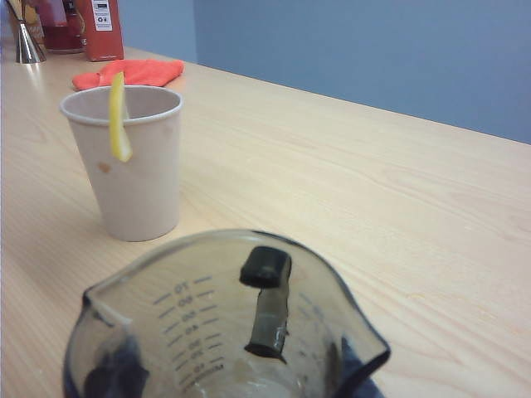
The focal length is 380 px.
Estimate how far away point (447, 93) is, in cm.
138.0
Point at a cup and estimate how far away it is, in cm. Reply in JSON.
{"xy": [137, 190], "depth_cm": 24.4}
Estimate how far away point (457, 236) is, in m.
0.29
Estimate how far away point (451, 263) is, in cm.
26.1
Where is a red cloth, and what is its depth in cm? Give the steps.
Location: (146, 72)
Edges: (76, 76), (183, 70)
Size in pixels = √((183 − 76)² + (76 − 70)²) = 107 px
Actual size ≈ 17.2 cm
Depth = focal length × actual size / size in pixels = 380 × 17.2 / 107 = 61.1 cm
